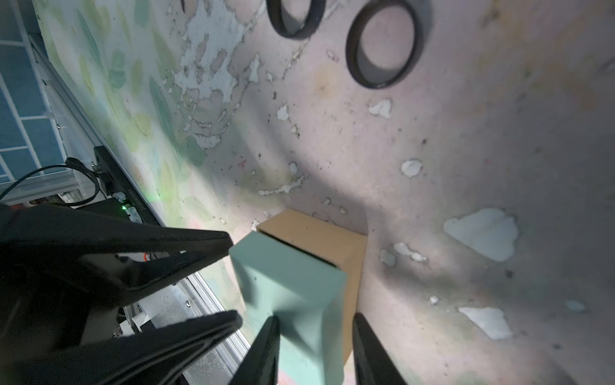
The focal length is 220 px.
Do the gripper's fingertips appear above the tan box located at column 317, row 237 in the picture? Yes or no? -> No.
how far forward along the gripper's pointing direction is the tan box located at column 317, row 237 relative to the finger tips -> 2.3 centimetres.
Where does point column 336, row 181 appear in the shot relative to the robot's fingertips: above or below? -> Above.
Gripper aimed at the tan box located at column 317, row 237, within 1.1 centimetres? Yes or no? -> No.
